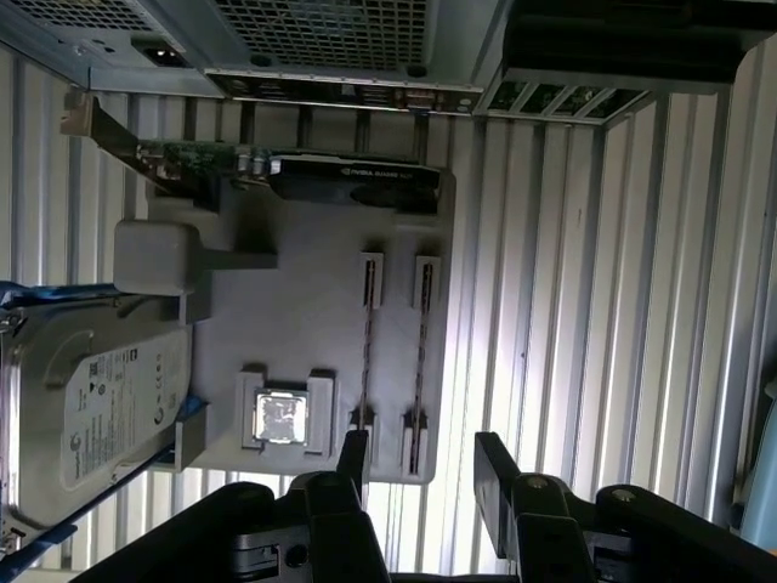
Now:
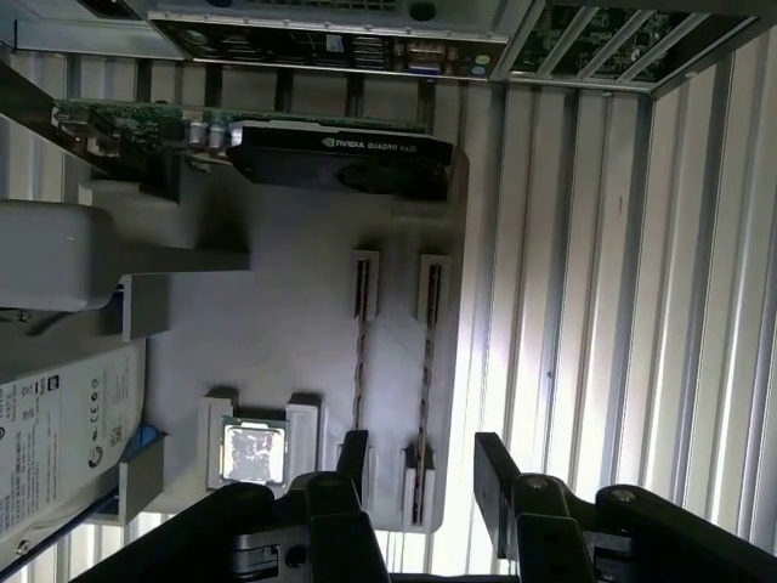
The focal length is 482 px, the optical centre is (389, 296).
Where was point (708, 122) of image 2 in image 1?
[651, 148]
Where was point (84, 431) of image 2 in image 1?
[152, 395]
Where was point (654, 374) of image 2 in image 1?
[609, 354]
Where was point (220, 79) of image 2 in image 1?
[253, 112]
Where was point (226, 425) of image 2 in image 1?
[258, 394]
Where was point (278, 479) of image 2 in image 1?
[301, 438]
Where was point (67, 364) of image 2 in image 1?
[142, 341]
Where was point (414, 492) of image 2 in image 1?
[411, 448]
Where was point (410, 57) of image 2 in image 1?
[408, 100]
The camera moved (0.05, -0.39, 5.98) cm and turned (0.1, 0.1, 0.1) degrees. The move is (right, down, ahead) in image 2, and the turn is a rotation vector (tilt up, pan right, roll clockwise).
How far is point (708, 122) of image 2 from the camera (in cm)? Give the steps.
In image 1: (651, 148)
Lens distortion: small
With the camera's turn undone = (651, 148) rotated by (-0.1, -0.1, -0.1) degrees = (650, 149)
Disparity in x = 650 − 708 = -58 px
Pixels from centre = 650 − 389 = 261 px
Depth = (focal length × move right − pixels from centre × move ahead) / disparity = (482 × 0.05 − 261 × 5.98) / (-58) = (24.1 − 1560.78) / (-58) = -1536.68 / (-58) = 26.5 cm
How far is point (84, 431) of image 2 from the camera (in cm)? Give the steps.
In image 1: (152, 395)
Lens distortion: small
With the camera's turn undone = (152, 395) rotated by (-0.1, -0.1, -0.1) degrees = (151, 396)
Disparity in x = 151 − 84 = 67 px
Pixels from centre = 151 − 389 = -238 px
Depth = (focal length × move right − pixels from centre × move ahead) / disparity = (482 × 0.05 − (-238) × 5.98) / 67 = (24.1 − (-1423.24)) / 67 = 1447.34 / 67 = 21.6 cm
